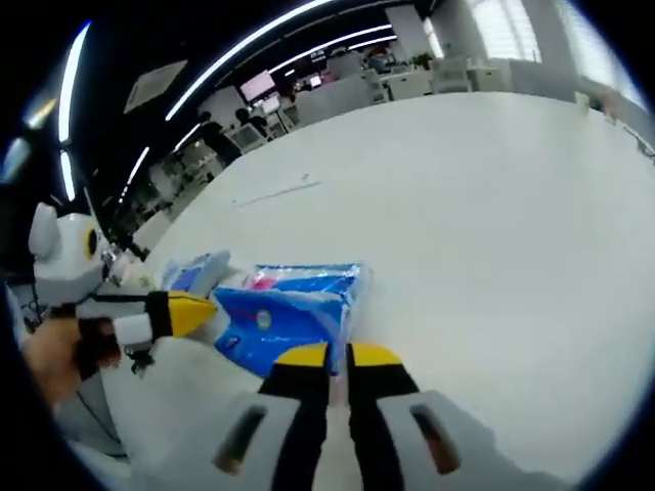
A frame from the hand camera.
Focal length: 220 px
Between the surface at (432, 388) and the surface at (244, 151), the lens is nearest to the surface at (432, 388).
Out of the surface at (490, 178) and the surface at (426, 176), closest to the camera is the surface at (490, 178).
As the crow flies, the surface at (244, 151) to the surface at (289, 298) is 3321 mm.
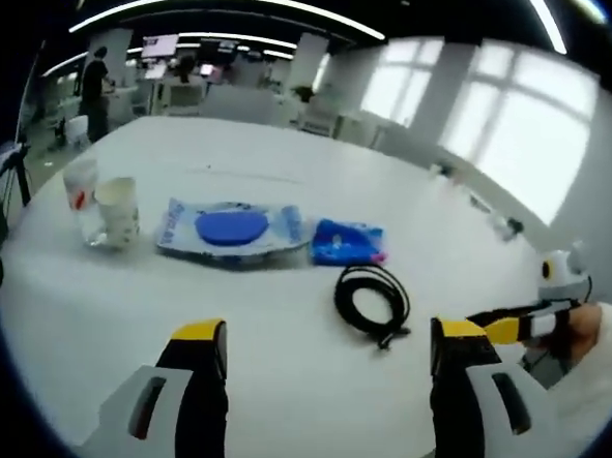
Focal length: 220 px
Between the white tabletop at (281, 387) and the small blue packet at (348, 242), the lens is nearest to the white tabletop.
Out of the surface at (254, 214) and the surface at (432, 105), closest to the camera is the surface at (254, 214).
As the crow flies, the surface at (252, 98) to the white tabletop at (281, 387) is 1407 mm.
